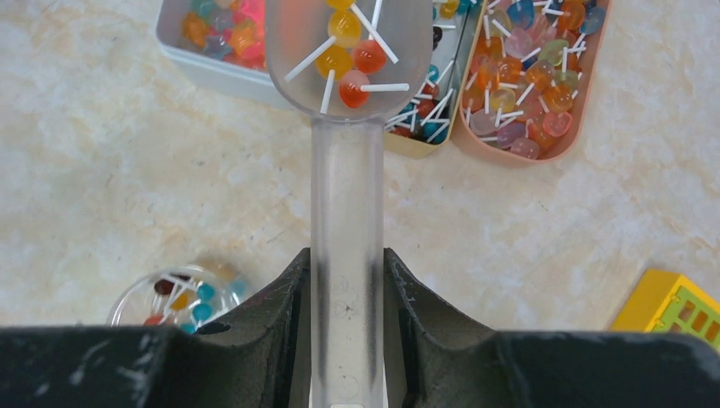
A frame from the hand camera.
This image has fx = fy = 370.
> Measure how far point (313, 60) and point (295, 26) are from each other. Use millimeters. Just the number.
12
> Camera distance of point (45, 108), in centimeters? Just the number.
28.7
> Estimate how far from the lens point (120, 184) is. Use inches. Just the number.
11.4
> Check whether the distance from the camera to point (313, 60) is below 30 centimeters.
yep
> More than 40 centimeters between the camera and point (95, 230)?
nope
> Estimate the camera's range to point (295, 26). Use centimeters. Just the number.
11.7
